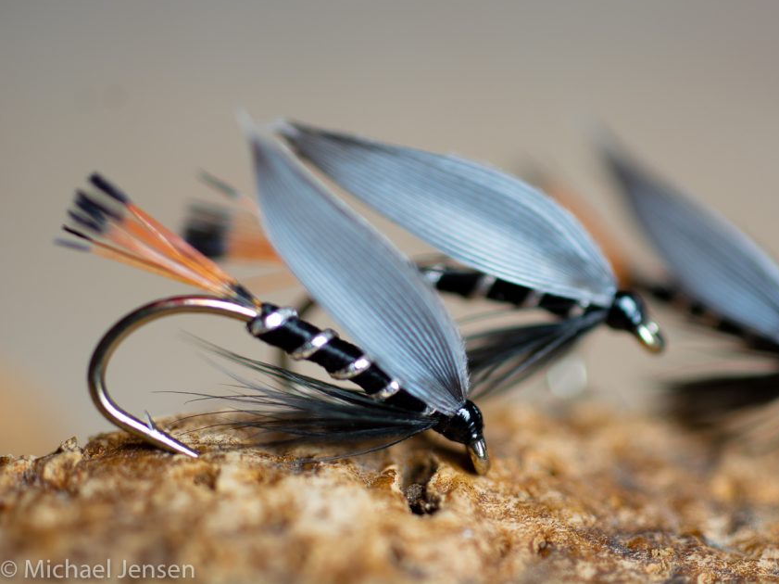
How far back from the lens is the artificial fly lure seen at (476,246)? 4.7 cm
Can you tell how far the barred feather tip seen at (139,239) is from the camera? 4.4 cm
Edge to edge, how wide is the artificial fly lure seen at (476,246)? 0.9 cm
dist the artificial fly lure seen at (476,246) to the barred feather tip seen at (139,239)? 1.3 cm
